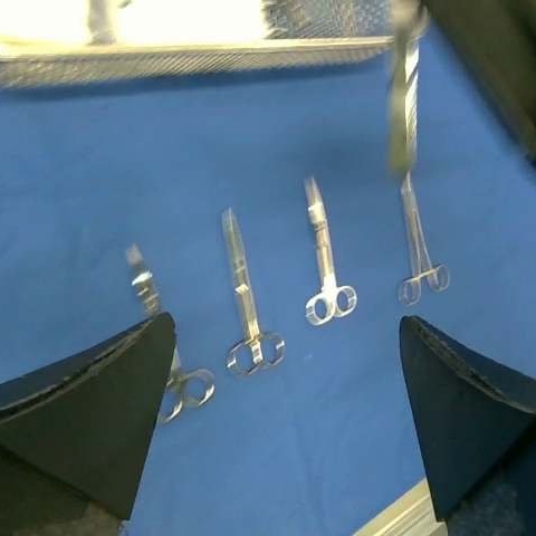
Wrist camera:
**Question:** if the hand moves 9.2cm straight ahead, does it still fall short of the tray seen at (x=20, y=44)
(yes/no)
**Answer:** Yes.

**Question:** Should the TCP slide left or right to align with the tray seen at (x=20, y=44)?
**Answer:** Left.

